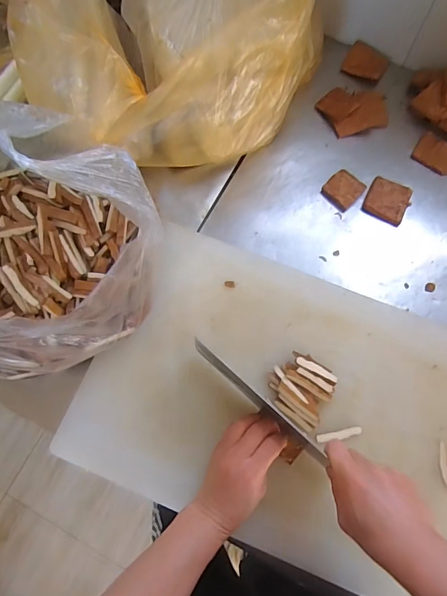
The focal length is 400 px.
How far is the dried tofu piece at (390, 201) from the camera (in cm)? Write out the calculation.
Opposite edges: (367, 192), (406, 210)
Physical size: about 6.6 cm
Size in pixels = sqrt((406 - 367)^2 + (210 - 192)^2) = 43 px
Depth = focal length * physical size / size in pixels = 400 * 6.6 / 43 = 61.4 cm
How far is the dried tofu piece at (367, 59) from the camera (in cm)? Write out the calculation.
Opposite edges: (346, 54), (384, 73)
Physical size: about 7.2 cm
Size in pixels = sqrt((384 - 346)^2 + (73 - 54)^2) = 42 px
Depth = focal length * physical size / size in pixels = 400 * 7.2 / 42 = 68.6 cm
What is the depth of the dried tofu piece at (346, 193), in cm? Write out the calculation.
Opposite edges: (355, 177), (331, 203)
Physical size: about 5.5 cm
Size in pixels = sqrt((355 - 331)^2 + (203 - 177)^2) = 35 px
Depth = focal length * physical size / size in pixels = 400 * 5.5 / 35 = 62.9 cm
